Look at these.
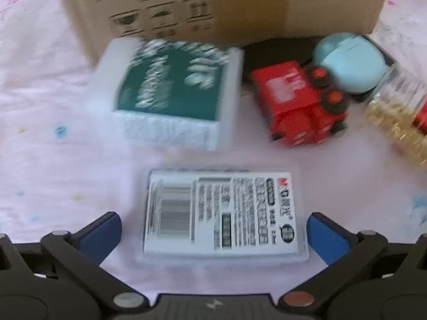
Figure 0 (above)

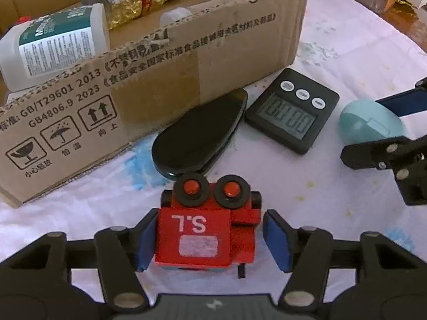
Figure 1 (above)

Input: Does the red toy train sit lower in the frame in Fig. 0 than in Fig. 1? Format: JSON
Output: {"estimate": "no"}
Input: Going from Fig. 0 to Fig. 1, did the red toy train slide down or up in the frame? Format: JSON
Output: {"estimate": "down"}
